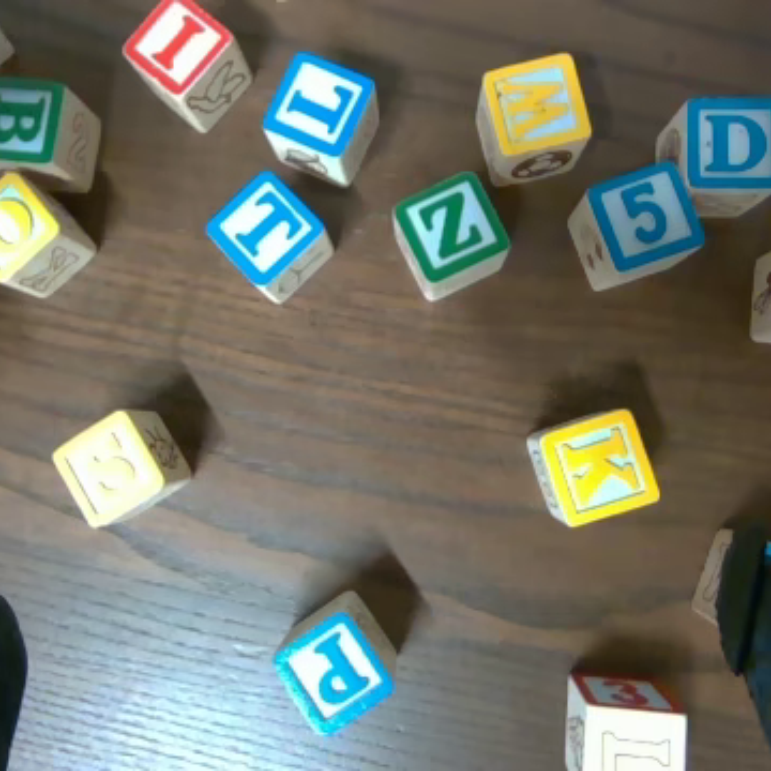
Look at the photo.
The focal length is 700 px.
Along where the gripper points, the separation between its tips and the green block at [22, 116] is 18.7 cm.
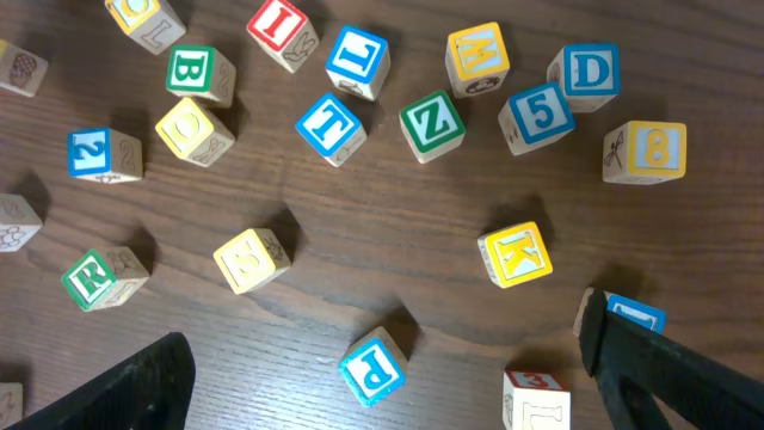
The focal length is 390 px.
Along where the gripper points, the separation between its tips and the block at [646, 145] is 13.8 cm.
